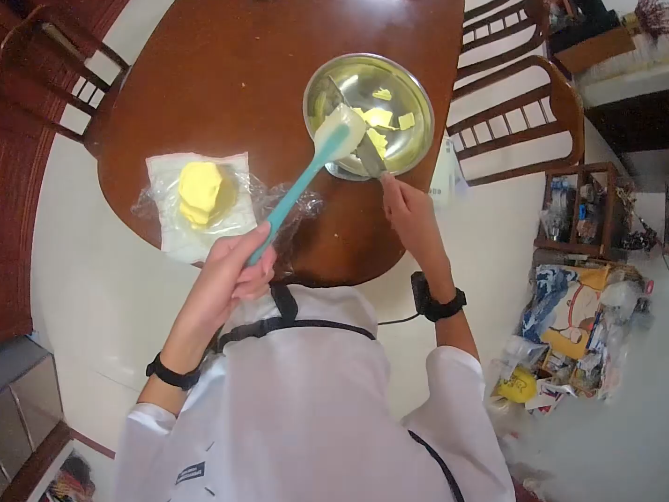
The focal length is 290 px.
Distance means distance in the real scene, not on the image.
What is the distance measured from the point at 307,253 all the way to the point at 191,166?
0.992 feet

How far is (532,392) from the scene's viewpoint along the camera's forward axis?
1429 millimetres

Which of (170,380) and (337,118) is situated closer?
(170,380)

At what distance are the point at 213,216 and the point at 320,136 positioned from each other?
0.986ft

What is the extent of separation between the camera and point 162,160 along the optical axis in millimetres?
529

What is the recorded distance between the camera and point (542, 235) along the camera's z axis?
1553 millimetres

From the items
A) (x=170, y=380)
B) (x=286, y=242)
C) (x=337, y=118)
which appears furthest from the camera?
(x=286, y=242)

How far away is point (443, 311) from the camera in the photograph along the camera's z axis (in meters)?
0.39

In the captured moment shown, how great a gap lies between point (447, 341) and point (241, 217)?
455 mm

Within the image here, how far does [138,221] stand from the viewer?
538 millimetres

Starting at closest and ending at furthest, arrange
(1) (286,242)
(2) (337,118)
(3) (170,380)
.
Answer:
(3) (170,380) < (2) (337,118) < (1) (286,242)

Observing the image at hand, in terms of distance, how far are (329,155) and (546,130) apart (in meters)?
0.70

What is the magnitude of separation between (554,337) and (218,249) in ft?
6.08

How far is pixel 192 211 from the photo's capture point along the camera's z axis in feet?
1.65

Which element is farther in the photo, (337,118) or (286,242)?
(286,242)

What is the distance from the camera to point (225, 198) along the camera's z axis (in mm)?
544

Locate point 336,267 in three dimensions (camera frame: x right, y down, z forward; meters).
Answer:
(0.005, 0.036, 0.639)

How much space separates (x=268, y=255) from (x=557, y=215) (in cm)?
193.7

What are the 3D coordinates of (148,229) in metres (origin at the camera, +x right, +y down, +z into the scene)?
(-0.420, -0.048, 0.549)

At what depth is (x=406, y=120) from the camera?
0.56 meters

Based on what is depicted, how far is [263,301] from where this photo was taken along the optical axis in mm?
489

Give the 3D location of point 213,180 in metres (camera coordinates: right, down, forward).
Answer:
(-0.223, -0.129, 0.488)
